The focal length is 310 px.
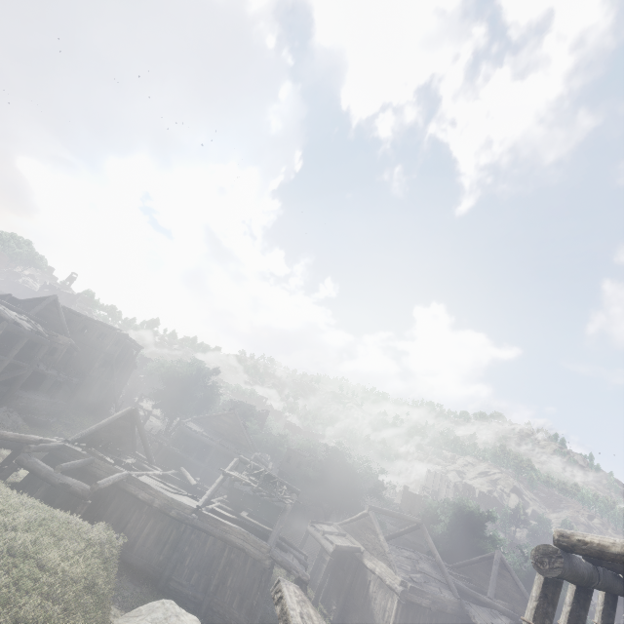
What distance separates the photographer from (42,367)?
91.0 ft

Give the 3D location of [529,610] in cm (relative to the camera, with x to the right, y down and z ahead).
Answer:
(443, 608, 634)

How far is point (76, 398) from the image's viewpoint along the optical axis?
34.6 metres

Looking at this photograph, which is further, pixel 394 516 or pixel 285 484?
pixel 394 516

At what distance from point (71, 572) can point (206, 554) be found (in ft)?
32.1

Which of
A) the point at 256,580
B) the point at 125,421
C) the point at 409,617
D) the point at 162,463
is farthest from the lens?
the point at 162,463

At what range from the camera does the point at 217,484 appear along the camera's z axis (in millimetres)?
19859

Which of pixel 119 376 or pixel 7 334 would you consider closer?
pixel 7 334

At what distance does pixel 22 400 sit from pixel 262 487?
22.3 meters

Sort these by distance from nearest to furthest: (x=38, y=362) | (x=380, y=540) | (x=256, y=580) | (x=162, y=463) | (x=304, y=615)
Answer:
(x=304, y=615), (x=256, y=580), (x=380, y=540), (x=38, y=362), (x=162, y=463)

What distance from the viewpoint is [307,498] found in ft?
123

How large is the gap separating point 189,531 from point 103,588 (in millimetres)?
7971

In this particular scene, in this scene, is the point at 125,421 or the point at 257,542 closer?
the point at 257,542

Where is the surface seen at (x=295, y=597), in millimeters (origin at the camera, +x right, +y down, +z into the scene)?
(-137, 2432, 2660)

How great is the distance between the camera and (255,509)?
81.6 feet

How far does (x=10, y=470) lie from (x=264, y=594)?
14397 millimetres

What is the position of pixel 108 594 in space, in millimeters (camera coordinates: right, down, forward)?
(-6297, 8743, 9664)

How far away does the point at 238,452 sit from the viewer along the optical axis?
113 feet

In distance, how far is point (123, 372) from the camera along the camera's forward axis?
45250 mm

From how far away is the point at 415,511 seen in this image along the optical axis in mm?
77812

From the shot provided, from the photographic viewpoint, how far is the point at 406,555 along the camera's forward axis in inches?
847

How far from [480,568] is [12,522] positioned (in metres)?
35.6

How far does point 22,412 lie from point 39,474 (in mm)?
14816
